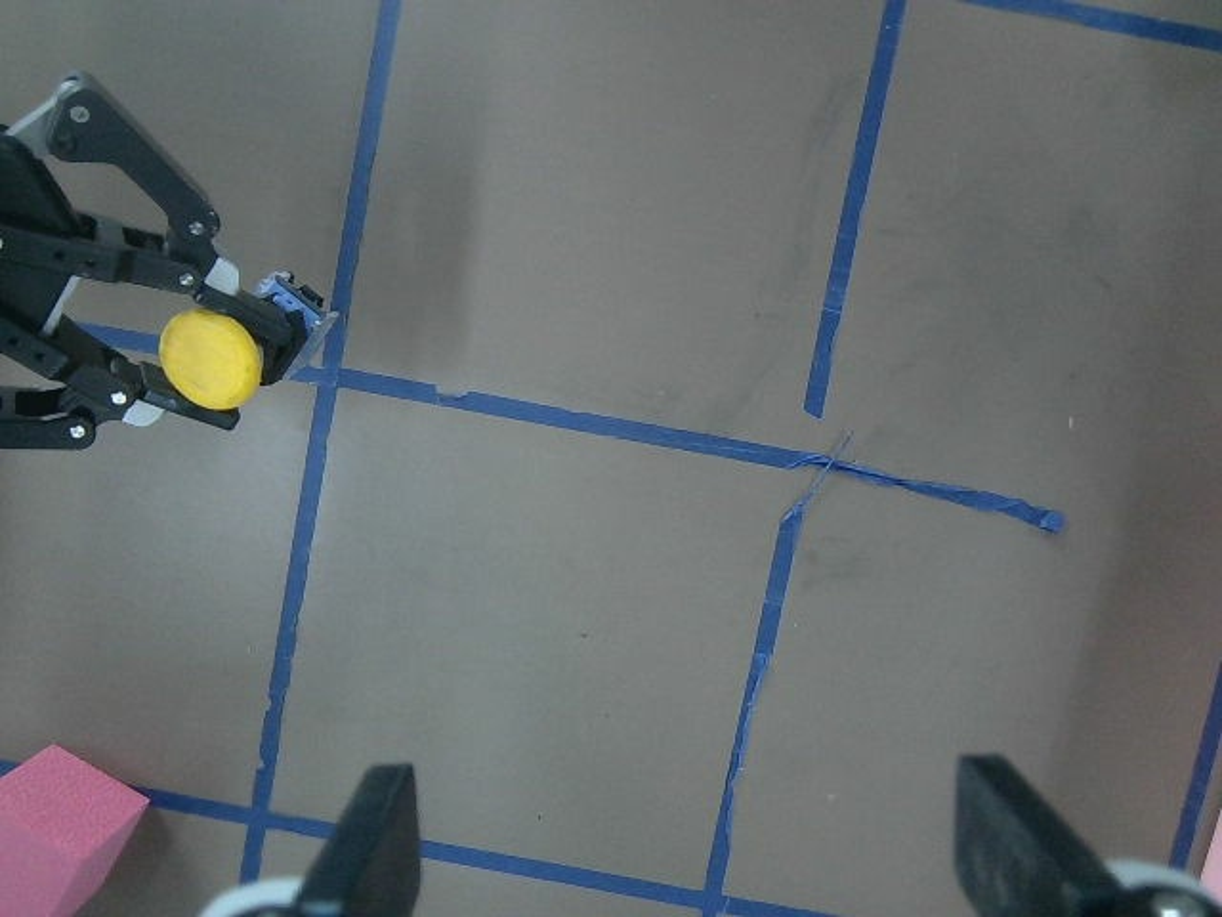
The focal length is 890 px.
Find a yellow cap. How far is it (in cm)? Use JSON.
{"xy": [210, 354], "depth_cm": 32.7}
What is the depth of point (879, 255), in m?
0.44
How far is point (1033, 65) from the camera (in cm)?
43.2
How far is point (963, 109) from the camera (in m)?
0.43
